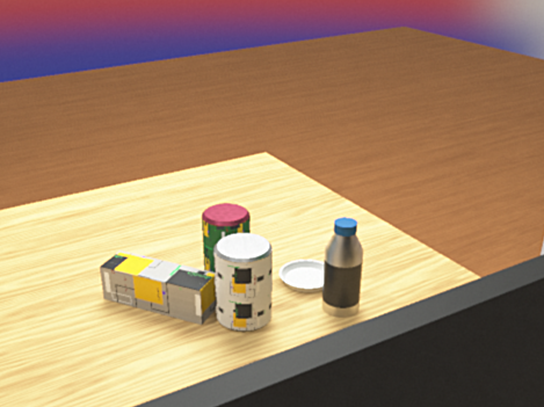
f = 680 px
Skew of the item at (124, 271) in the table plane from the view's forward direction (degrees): 67 degrees
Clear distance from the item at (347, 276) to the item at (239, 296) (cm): 7 centimetres
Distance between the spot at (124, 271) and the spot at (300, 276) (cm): 26 centimetres
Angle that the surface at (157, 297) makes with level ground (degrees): 90 degrees
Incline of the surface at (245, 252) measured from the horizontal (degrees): 1 degree
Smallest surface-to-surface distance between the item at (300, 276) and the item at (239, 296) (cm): 5 centimetres
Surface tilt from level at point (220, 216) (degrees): 1 degree
